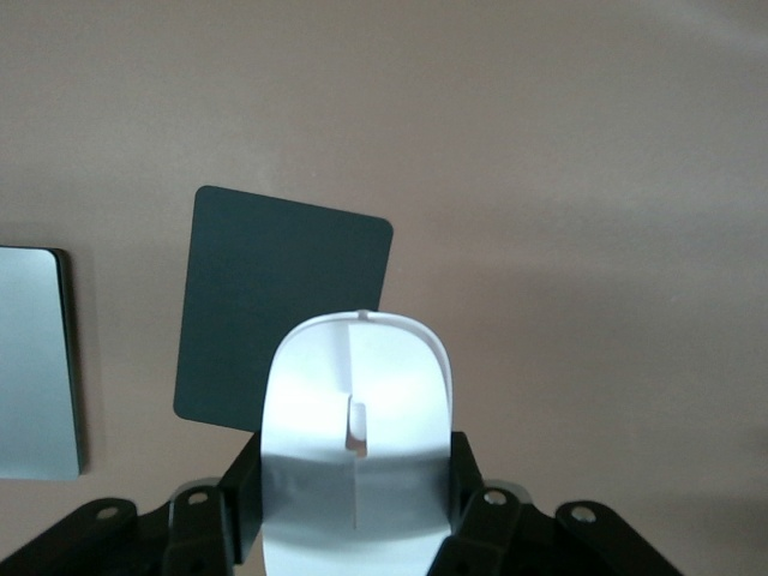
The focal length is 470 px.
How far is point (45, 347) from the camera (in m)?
0.393
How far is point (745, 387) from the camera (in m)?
0.403
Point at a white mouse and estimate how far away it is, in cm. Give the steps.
Position in the image: (355, 423)
Edges: (262, 443), (449, 443)
Apparent span = 449 - 262 = 187 px
Physical span ≈ 5.4 cm
Depth = focal length × physical span / apparent span = 470 × 5.4 / 187 = 13.6 cm
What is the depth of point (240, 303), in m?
0.392
